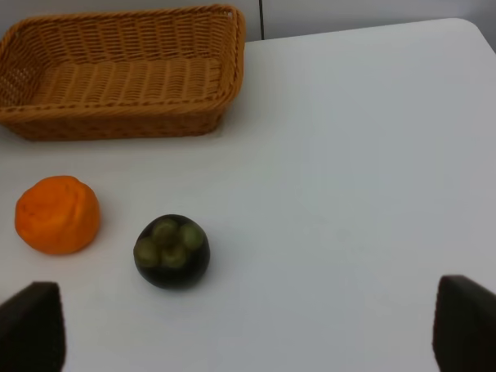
Q1. Fingertips: closer than 600 mm to the mangosteen seen at [172, 252]? Reply YES or NO.
A1. YES

